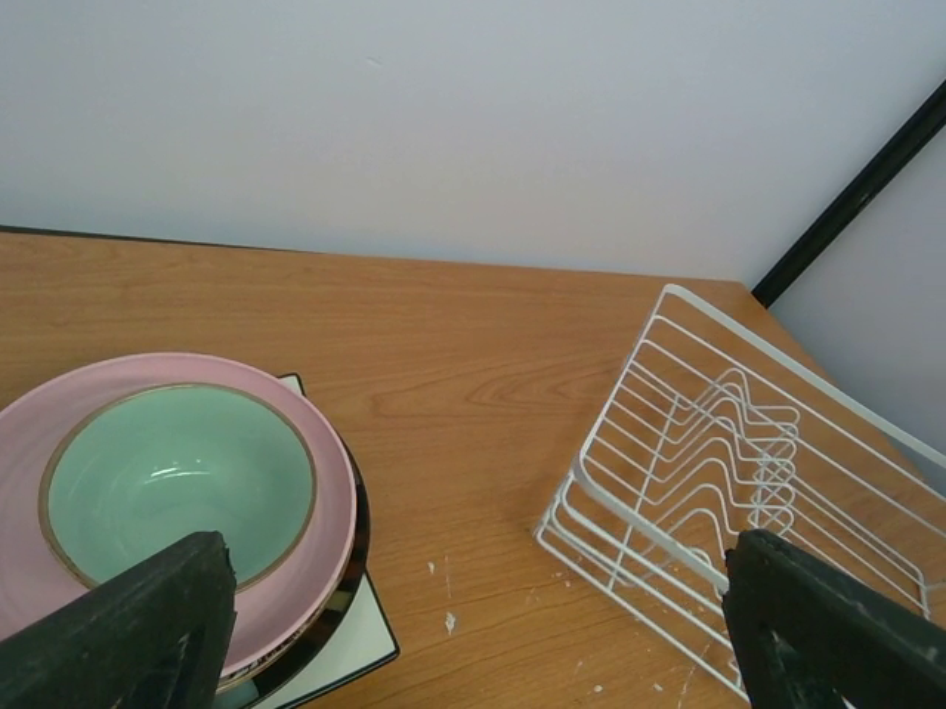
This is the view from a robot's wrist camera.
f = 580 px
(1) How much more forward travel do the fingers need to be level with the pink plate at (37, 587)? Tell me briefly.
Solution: 12.9cm along the approach axis.
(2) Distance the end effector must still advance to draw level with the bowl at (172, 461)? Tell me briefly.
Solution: 18.6cm from the fingertips.
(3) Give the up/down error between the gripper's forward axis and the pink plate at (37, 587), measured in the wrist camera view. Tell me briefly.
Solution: Around 14.5cm down, I think.
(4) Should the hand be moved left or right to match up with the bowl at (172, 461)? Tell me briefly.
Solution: Left, that's it.
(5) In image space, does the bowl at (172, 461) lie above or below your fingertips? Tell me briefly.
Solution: The bowl at (172, 461) appears above the fingertips in the frame.
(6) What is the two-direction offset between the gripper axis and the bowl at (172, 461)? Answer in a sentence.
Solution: Shift 16.5cm left and 11.1cm down.
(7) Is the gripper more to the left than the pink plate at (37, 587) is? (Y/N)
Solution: N
